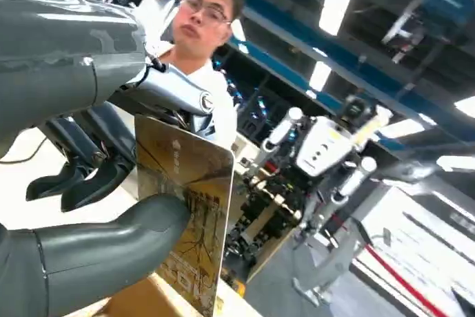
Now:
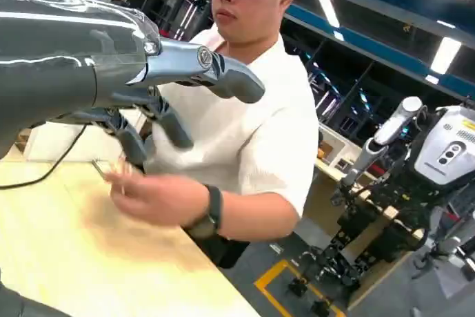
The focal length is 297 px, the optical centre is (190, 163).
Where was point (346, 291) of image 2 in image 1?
[246, 266]
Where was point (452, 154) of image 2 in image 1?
[320, 153]
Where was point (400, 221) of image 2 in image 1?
[286, 205]
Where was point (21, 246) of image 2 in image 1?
[38, 205]
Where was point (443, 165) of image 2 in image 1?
[314, 161]
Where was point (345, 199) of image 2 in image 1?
[247, 189]
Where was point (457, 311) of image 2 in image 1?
[321, 275]
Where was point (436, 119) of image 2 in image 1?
[310, 126]
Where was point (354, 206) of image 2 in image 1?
[253, 194]
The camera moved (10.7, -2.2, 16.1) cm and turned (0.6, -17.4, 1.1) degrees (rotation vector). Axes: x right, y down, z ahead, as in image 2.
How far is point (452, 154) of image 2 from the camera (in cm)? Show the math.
Match in image 1: (320, 153)
Lens distortion: too large to triangulate
Estimated depth ≈ 139.7 cm
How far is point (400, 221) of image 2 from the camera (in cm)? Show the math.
Match in image 1: (286, 205)
Lens distortion: small
Corrected for the turn = (286, 205) rotated by (-0.6, 17.4, -1.1) degrees = (402, 212)
Parallax in y = 212 − 221 = -9 px, too small to triangulate
Estimated depth ≈ 164.7 cm
